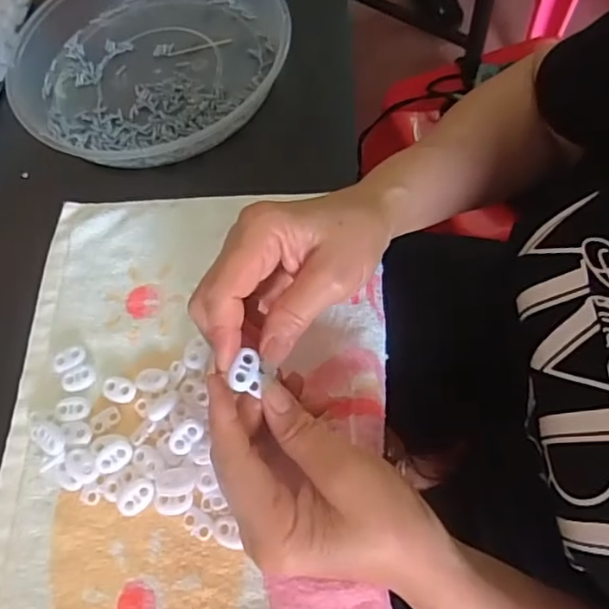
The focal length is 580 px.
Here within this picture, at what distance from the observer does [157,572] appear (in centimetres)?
33.4

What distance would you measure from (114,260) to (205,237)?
0.068m

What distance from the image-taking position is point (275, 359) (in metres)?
0.307

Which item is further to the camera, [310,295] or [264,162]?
[264,162]

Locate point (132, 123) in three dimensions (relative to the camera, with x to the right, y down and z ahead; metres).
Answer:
(-0.143, -0.151, 0.459)

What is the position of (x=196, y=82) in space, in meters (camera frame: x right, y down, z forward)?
(-0.091, -0.188, 0.466)

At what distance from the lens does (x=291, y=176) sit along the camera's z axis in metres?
0.842

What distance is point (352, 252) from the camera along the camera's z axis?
29.9 cm

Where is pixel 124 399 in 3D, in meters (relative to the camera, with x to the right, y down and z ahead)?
(-0.113, 0.058, 0.367)

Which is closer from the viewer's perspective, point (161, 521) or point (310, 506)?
point (310, 506)

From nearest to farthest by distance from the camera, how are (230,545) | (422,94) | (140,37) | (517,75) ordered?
1. (230,545)
2. (517,75)
3. (140,37)
4. (422,94)

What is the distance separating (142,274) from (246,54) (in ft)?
0.721

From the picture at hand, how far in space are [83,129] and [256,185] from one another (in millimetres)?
382

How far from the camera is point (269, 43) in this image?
47.7cm

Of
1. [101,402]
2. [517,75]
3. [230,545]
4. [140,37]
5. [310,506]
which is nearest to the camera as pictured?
[310,506]

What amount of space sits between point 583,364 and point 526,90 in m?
0.194

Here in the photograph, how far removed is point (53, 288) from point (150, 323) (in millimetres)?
82

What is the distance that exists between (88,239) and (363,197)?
0.702 feet

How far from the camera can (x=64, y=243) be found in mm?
420

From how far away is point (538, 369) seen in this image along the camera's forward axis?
0.351m

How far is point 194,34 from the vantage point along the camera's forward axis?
492 mm

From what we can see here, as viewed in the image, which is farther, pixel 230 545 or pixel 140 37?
pixel 140 37

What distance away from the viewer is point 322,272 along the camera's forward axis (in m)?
0.295
